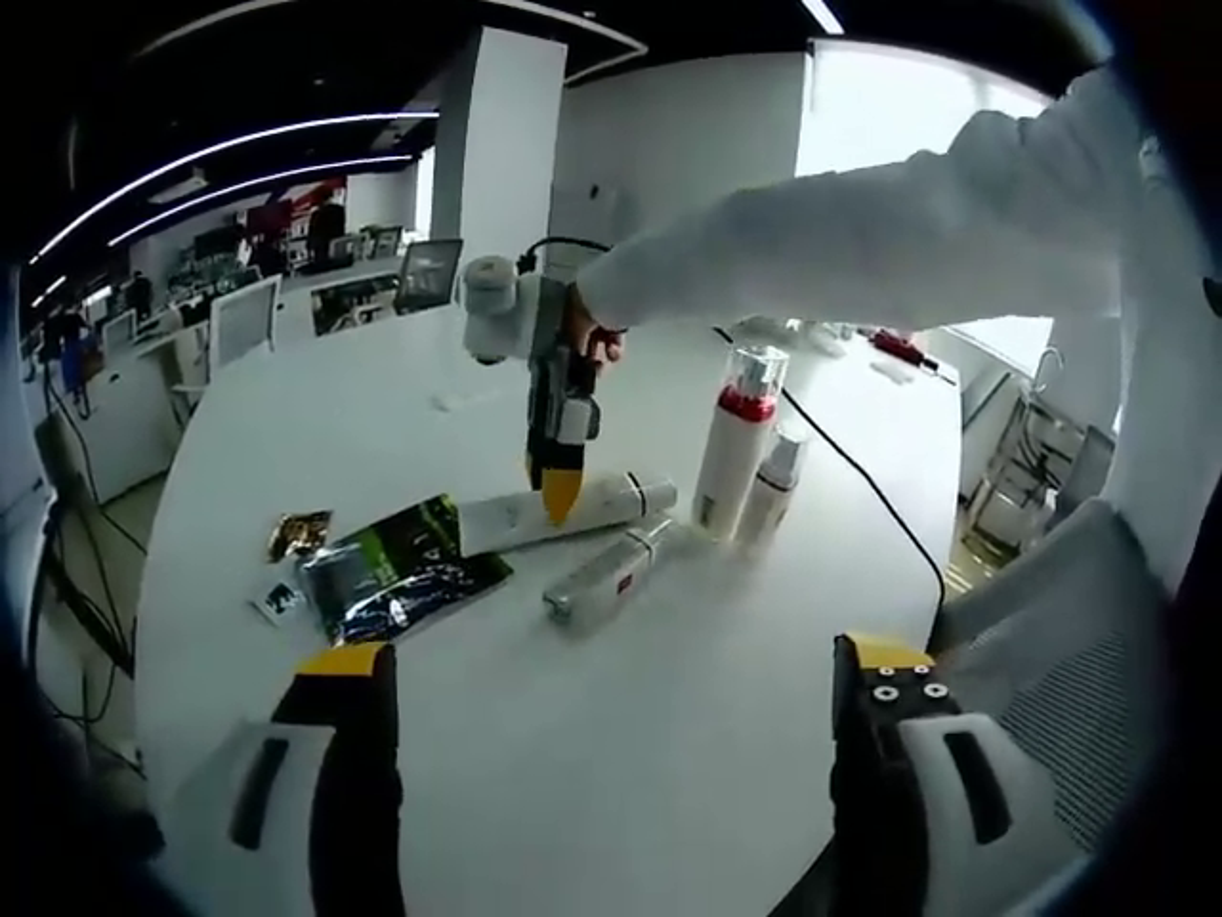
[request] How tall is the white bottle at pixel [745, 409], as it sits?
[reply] 16.1 cm
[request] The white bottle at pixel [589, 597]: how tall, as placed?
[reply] 2.7 cm
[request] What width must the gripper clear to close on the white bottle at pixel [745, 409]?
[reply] 4.3 cm
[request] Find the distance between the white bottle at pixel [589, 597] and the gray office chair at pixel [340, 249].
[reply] 401.9 cm
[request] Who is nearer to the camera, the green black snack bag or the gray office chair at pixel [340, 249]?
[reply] The green black snack bag
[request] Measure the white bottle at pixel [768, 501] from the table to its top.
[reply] 11.7 cm
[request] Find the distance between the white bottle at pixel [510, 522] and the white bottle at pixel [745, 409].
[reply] 20.1 cm
